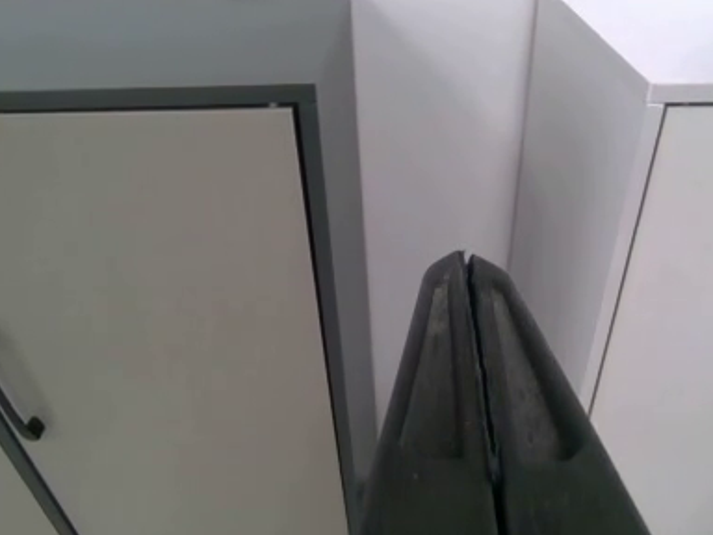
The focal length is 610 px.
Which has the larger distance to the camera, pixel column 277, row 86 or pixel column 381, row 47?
Pixel column 381, row 47.

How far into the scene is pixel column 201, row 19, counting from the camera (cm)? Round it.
Approx. 44 cm.

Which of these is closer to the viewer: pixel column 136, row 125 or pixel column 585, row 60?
Pixel column 136, row 125.

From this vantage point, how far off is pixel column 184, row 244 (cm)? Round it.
Approx. 36 cm.

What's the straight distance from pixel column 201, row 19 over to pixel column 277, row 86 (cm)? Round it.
Approx. 16 cm.

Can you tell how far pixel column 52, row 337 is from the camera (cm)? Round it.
Approx. 42 cm.

